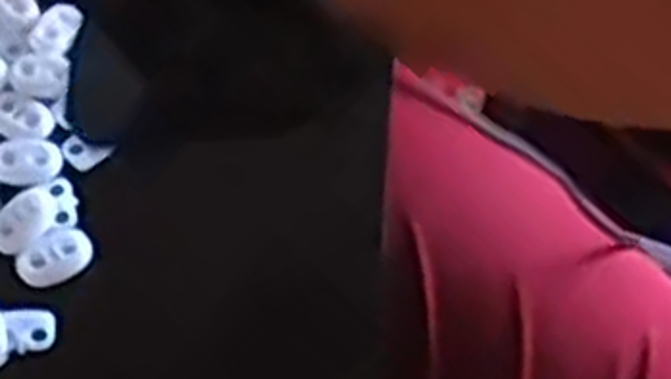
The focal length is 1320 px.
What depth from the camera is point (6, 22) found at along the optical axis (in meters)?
0.442

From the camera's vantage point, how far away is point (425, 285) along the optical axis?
475 millimetres

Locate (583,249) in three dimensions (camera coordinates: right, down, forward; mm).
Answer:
(93, 22, 504)

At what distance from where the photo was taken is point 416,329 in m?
0.473

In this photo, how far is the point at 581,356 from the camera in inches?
19.23

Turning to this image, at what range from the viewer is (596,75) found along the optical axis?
34.5 cm

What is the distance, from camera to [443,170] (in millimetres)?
483

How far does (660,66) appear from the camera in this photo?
343 mm

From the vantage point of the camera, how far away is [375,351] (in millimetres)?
469

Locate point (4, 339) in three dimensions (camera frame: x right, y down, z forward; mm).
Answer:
(-97, 44, 386)

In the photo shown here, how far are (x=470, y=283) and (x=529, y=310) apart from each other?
0.026m

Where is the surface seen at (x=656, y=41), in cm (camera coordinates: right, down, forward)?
(8.1, -3.7, 33.5)

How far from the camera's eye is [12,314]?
1.281 ft

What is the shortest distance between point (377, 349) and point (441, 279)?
0.034 metres
